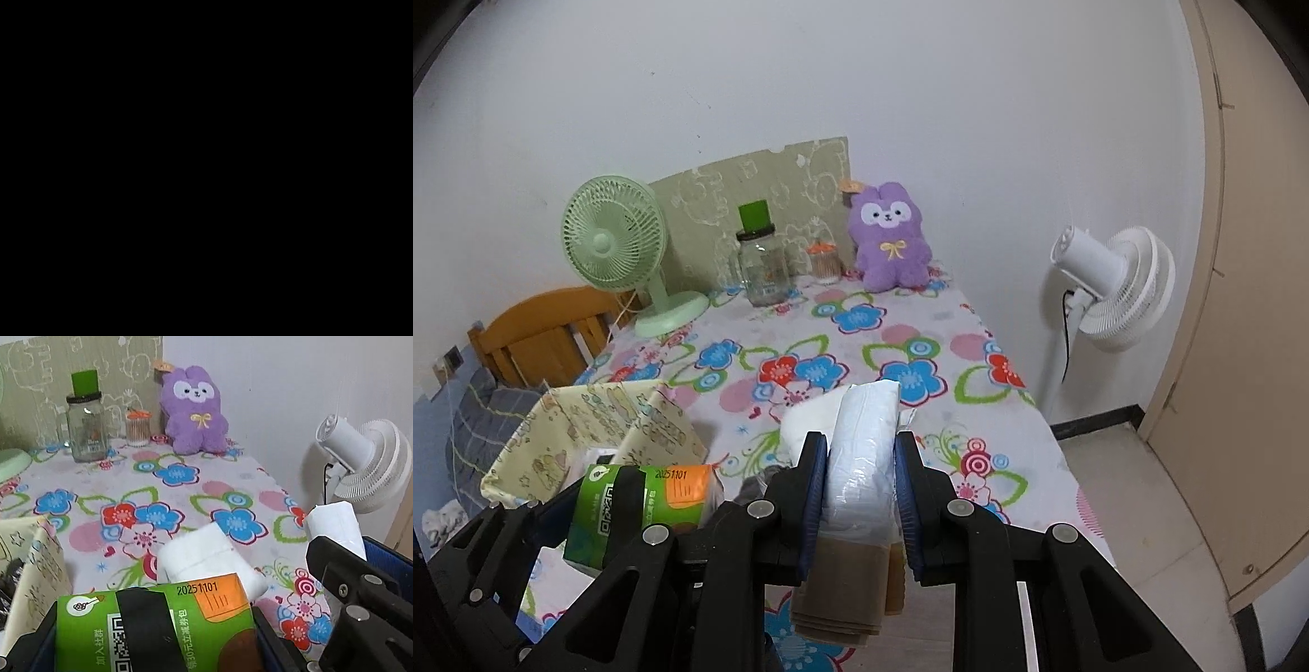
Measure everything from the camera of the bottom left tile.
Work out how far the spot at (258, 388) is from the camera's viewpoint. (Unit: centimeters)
72.9 cm.
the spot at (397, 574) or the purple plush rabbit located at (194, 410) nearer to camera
The spot at (397, 574).
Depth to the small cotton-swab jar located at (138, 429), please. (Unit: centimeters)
61.6 cm.
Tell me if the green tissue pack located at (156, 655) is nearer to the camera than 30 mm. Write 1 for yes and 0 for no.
0
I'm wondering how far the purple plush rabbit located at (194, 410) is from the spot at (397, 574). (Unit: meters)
0.538 m.
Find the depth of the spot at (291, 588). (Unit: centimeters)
30.8 cm.
